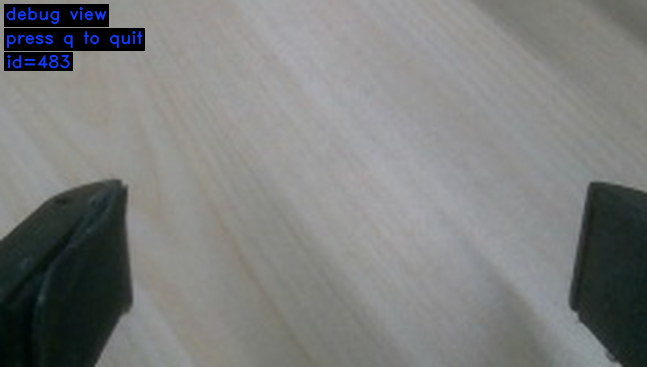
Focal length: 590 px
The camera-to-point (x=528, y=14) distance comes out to 158 mm.
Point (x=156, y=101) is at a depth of 155 mm.
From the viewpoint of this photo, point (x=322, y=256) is 136 mm away.
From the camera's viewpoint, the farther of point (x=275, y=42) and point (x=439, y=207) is point (x=275, y=42).
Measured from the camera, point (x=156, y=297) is 135 mm away.
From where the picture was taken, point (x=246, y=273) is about 136 mm away.
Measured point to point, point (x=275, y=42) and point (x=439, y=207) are 63 mm apart.
